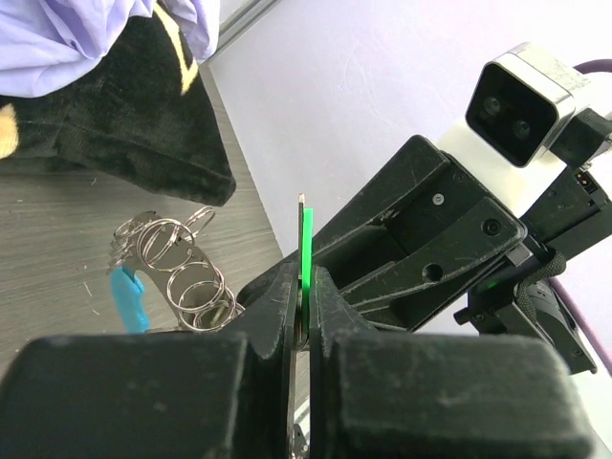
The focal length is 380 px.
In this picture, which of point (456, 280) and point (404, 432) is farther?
point (456, 280)

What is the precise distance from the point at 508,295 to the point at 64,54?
12.76 inches

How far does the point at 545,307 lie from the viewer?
0.835 ft

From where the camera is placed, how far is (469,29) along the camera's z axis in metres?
0.591

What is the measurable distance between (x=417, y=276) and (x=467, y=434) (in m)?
0.141

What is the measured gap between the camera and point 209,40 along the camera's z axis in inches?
18.44

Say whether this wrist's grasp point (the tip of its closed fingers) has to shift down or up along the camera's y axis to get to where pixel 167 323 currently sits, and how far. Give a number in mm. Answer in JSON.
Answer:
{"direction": "down", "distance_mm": 99}

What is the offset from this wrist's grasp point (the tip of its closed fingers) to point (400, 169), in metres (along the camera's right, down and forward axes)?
(0.049, -0.047, 0.037)

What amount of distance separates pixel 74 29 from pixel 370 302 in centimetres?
23.1

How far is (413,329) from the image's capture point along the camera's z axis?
0.200 meters

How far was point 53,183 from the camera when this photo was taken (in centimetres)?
41.4

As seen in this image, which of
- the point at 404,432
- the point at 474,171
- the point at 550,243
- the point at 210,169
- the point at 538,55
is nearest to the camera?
the point at 404,432

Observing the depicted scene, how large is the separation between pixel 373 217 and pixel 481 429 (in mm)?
155

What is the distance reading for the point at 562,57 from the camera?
0.542 metres

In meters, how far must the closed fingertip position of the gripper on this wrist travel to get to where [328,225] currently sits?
0.041

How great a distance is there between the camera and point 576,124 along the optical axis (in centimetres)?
15.6

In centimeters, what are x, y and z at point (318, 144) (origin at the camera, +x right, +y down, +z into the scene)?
(2.4, -16.9, 73.4)

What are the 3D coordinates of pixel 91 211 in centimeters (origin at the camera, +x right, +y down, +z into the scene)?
(-25.4, -2.3, 43.9)

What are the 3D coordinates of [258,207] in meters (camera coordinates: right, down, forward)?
(-0.092, -0.047, 0.728)

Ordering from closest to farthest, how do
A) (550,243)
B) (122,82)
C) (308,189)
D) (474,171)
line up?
(474,171) < (550,243) < (122,82) < (308,189)

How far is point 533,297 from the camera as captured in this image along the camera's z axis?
0.846 ft

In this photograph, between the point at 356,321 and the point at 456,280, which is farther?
the point at 456,280

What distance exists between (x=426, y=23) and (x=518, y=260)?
58.2cm

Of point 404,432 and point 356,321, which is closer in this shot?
point 404,432

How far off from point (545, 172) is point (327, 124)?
22.58 inches

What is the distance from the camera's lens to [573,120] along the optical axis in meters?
0.157

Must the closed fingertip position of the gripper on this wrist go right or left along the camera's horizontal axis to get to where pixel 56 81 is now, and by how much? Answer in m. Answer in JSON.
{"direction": "left", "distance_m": 0.160}
